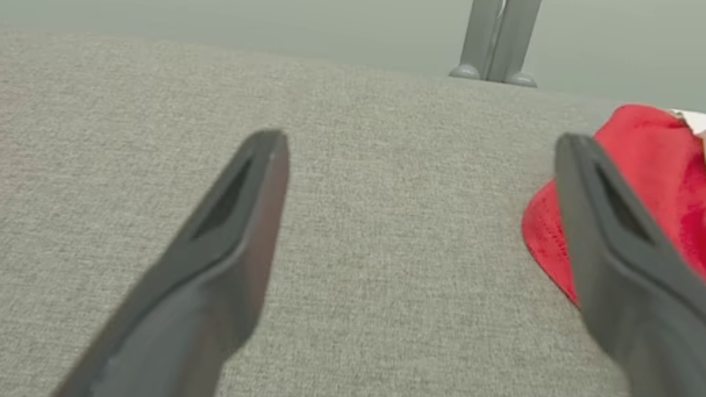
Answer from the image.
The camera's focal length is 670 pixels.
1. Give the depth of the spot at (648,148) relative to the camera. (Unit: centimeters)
32.1 centimetres
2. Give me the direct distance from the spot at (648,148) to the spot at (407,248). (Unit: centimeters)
13.5 centimetres
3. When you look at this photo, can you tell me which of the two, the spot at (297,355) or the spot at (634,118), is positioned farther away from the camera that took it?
The spot at (634,118)
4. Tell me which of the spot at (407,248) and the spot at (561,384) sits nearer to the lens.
The spot at (561,384)
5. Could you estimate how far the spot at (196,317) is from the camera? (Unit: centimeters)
7.6 centimetres
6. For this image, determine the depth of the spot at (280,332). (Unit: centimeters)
24.9 centimetres
